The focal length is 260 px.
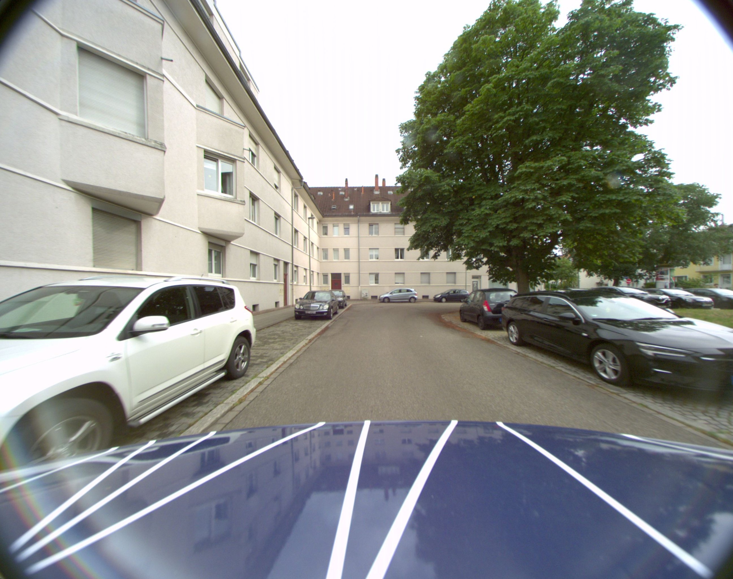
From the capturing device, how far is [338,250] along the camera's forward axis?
104 ft

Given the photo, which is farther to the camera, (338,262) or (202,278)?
(338,262)

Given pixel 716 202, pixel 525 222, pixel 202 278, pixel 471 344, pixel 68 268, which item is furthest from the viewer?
pixel 716 202

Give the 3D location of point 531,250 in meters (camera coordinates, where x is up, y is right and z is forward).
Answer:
(2.48, 9.77, 15.37)

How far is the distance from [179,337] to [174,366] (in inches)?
14.0

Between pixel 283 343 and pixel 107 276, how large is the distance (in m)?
4.37

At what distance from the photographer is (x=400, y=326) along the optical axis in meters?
11.0

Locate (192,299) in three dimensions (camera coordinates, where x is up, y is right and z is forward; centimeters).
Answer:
(-9, -244, 357)

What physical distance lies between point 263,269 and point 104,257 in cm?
861

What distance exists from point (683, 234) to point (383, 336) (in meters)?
42.0

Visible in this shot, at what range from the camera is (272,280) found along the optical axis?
15918 mm

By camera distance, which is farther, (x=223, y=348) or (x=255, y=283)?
(x=255, y=283)

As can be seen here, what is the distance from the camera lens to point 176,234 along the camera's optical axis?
8111 mm

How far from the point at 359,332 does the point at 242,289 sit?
21.1 ft

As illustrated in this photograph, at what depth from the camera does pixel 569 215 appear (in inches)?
450

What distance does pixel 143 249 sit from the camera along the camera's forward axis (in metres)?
6.93

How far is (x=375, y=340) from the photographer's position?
814cm

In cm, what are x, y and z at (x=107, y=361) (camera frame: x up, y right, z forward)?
(-61, -228, 226)

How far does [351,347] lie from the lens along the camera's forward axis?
7.35 m

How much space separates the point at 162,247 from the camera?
757cm

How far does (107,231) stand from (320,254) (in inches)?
1005

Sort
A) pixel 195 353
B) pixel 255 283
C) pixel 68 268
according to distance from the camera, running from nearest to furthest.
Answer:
pixel 195 353 → pixel 68 268 → pixel 255 283
